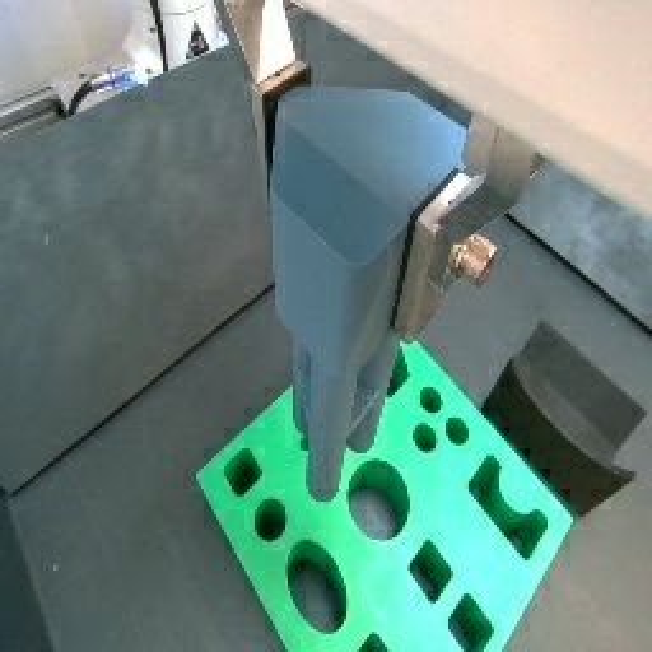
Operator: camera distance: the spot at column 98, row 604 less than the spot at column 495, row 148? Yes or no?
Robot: No.
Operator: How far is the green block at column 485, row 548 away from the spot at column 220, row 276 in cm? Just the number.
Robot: 32.6
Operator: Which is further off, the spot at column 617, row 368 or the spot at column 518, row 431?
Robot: spot at column 617, row 368
